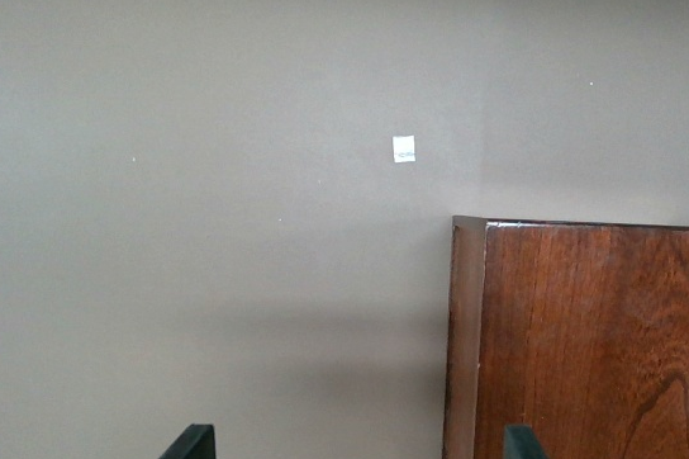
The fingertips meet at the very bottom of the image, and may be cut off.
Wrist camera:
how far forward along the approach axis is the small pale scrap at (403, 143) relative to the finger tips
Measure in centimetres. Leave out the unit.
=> 41.8
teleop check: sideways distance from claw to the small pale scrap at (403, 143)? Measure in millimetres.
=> 23 right
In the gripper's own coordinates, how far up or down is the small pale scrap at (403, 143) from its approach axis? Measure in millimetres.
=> 156 up
